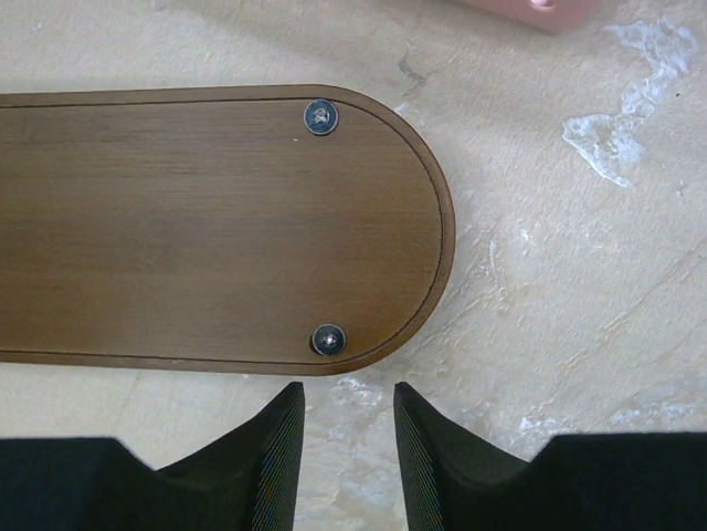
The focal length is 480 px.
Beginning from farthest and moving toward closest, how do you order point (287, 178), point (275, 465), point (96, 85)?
1. point (96, 85)
2. point (287, 178)
3. point (275, 465)

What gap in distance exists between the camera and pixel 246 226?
6.98 inches

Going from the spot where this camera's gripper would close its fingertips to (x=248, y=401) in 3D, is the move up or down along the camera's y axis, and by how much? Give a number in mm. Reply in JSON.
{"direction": "down", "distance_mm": 20}

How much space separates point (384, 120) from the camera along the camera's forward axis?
0.552ft

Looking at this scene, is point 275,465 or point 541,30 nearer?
point 275,465

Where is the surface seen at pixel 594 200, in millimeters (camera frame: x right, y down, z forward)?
(91, -24, 179)

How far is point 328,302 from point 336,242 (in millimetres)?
22

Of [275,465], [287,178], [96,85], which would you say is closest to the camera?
[275,465]

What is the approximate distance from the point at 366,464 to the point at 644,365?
118 mm

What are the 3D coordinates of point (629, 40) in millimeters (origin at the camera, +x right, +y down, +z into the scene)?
(100, -81, 172)

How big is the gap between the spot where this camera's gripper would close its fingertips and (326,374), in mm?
37

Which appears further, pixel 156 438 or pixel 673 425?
pixel 156 438

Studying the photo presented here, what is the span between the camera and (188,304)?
183mm

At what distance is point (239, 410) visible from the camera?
205 millimetres

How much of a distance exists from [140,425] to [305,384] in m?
0.08

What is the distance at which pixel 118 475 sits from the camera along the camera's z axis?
33 mm

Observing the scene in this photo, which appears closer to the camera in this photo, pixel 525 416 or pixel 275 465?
pixel 275 465

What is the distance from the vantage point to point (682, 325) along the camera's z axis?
0.18m

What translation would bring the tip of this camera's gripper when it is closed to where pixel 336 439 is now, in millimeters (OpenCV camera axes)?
(-6, 35, 55)

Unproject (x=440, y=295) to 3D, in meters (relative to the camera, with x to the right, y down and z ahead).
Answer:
(0.031, 0.011, 0.172)

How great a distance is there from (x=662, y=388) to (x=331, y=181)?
0.15 m

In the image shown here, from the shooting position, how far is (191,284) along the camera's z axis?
182 millimetres

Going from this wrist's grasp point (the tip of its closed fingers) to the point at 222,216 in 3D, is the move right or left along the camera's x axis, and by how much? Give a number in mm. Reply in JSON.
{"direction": "left", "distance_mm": 47}

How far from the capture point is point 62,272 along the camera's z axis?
0.19 m

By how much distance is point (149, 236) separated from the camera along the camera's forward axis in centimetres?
18.3

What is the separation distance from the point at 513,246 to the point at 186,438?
0.16m

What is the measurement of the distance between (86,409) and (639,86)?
262mm
